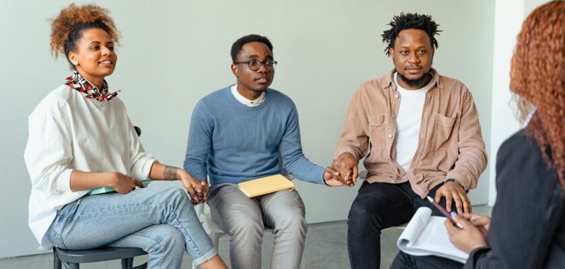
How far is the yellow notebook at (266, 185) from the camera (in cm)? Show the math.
Opposite edges: (240, 191), (290, 180)
Actual size ≈ 23.5 cm
Apparent size = √((290 - 240)² + (191 - 180)²) = 51 px
Focal length ≈ 530 px
Depth = focal length · actual size / apparent size = 530 · 23.5 / 51 = 244.2 cm
